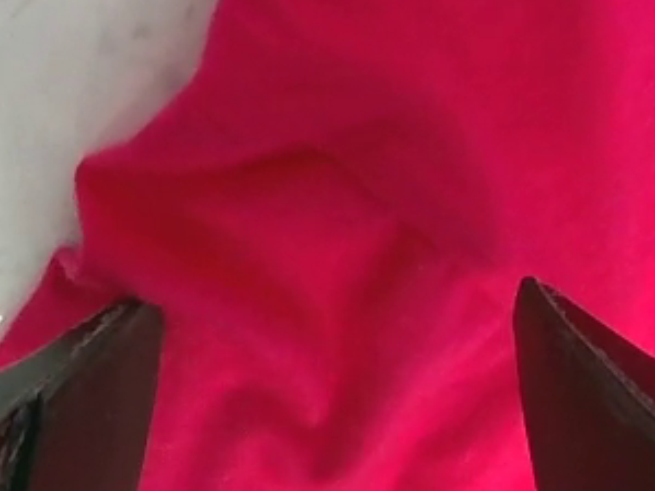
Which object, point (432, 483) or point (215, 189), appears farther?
point (432, 483)

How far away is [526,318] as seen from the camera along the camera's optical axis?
0.142 meters

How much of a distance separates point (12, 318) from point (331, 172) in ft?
0.196

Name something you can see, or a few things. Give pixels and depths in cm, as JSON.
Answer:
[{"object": "crimson cloth", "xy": [614, 3], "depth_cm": 15.1}]

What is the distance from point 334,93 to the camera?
0.143 metres

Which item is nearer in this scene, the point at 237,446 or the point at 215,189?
the point at 215,189

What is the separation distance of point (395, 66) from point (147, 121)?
4.2cm

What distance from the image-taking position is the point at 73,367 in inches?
4.22

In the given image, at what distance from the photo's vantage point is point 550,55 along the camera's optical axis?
15.2cm

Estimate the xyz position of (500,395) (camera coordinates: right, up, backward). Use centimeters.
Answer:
(3.7, -3.2, -18.6)

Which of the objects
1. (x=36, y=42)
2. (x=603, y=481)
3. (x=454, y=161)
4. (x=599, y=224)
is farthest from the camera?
(x=599, y=224)

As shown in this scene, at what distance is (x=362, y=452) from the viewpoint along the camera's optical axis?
17.7 centimetres

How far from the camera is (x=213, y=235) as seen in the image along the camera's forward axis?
5.80 inches

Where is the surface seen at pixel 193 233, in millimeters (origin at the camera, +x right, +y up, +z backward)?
(-23, 2, -146)

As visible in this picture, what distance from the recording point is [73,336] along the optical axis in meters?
0.120

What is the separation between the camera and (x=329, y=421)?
0.173m

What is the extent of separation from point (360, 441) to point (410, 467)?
1.9 cm

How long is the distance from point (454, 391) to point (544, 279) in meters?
0.030
